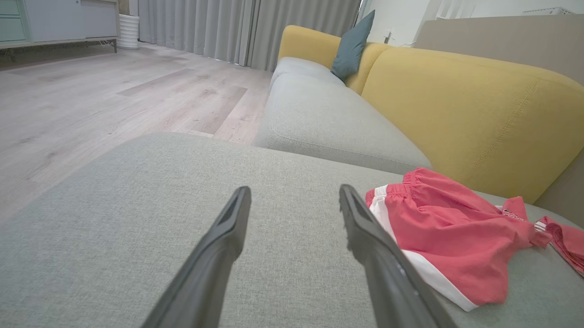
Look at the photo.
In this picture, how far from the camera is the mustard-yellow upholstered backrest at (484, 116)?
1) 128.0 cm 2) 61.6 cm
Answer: 2)
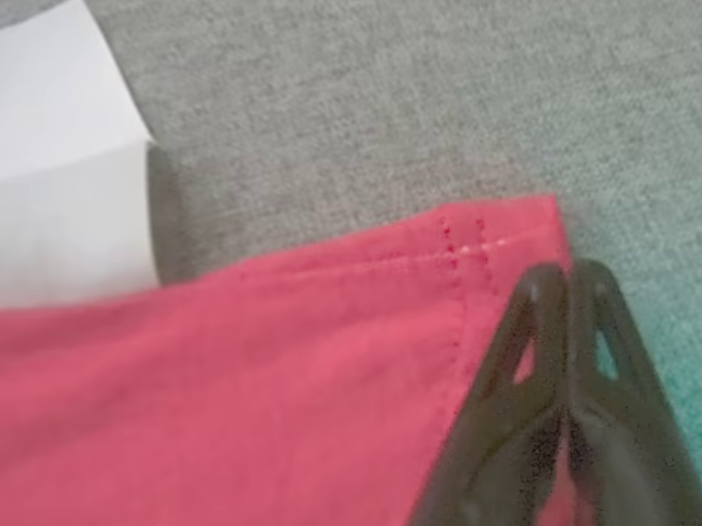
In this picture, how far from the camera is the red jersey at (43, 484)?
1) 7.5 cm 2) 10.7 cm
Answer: 2)
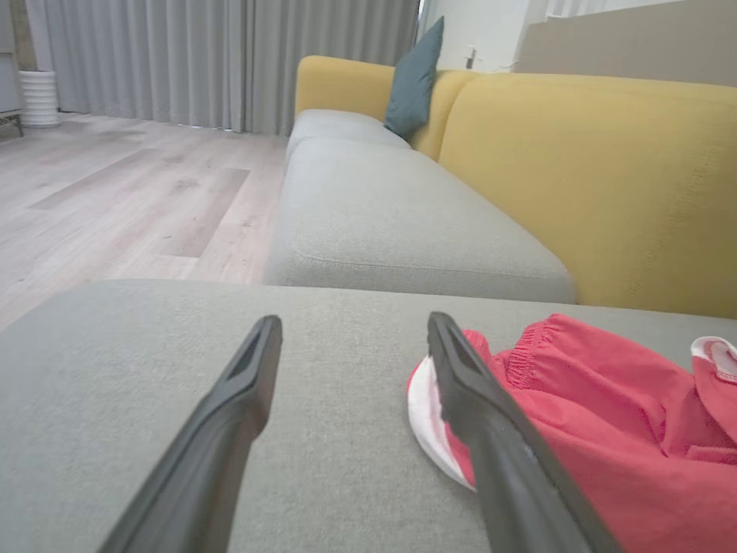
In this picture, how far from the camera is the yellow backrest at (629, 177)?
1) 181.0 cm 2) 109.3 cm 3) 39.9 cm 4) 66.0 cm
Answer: 4)
